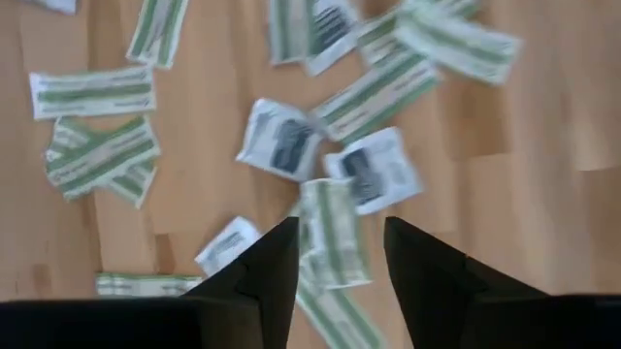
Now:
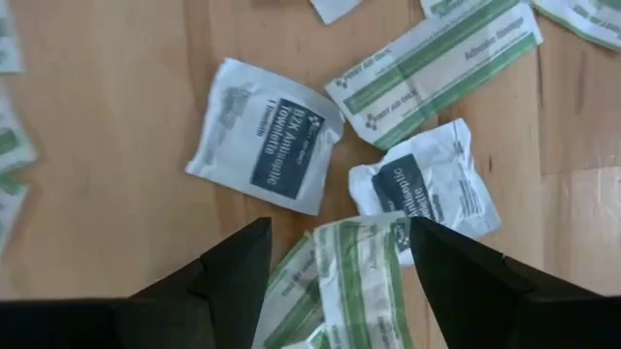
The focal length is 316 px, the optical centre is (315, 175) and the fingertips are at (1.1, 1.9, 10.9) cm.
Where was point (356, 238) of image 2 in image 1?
[329, 194]
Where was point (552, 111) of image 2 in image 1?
[450, 120]
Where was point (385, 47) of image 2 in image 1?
[347, 87]
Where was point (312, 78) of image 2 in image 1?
[305, 106]
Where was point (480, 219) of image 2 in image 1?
[408, 186]
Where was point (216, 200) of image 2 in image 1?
[251, 175]
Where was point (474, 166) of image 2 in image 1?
[403, 154]
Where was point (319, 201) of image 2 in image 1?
[307, 174]
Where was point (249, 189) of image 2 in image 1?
[269, 169]
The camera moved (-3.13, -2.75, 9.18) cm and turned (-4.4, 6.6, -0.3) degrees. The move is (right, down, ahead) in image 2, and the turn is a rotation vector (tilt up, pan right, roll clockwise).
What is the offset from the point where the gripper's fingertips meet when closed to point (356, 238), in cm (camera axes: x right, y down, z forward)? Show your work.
Same point in image 1: (329, 194)
Lens distortion: small
With the camera's turn undone = (329, 194) rotated by (4.4, -6.6, 0.3) degrees = (293, 170)
Shift in y = 170 - 238 = -68 px
Pixels from centre = 170 - 175 = -5 px
Depth = (focal length × move down - pixels from centre × move ahead) / shift = (316 × (-2.75) - (-5) × 9.18) / (-68) = (-869 - (-45.9)) / (-68) = -823.1 / (-68) = 12.1 cm
Right of the camera = (x - centre x) × depth / focal length = (356 - 315) × 12.1 / 316 = 1.6 cm
Down from the camera = (y - centre y) × depth / focal length = (238 - 175) × 12.1 / 316 = 2.4 cm
Offset = (right, down, depth) - fingertips = (1.6, 2.4, 12.1) - (1.1, 1.9, 10.9) = (0.5, 0.5, 1.2) cm
Is that point where the fingertips would close? maybe
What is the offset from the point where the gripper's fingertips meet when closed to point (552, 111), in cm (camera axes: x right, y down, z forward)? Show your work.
Same point in image 1: (450, 120)
Lens distortion: small
With the camera's turn undone = (450, 120) rotated by (4.4, -6.6, 0.3) degrees = (411, 98)
Shift in x = 411 - 552 = -141 px
Pixels from centre = 411 - 315 = 96 px
Depth = (focal length × move right - pixels from centre × move ahead) / shift = (316 × (-3.13) - 96 × 9.18) / (-141) = (-989.08 - 881.28) / (-141) = -1870.36 / (-141) = 13.3 cm
Right of the camera = (x - centre x) × depth / focal length = (552 - 315) × 13.3 / 316 = 10.0 cm
Down from the camera = (y - centre y) × depth / focal length = (111 - 175) × 13.3 / 316 = -2.7 cm
Offset = (right, down, depth) - fingertips = (10.0, -2.7, 13.3) - (1.1, 1.9, 10.9) = (8.9, -4.6, 2.4) cm
Is that point where the fingertips would close? no
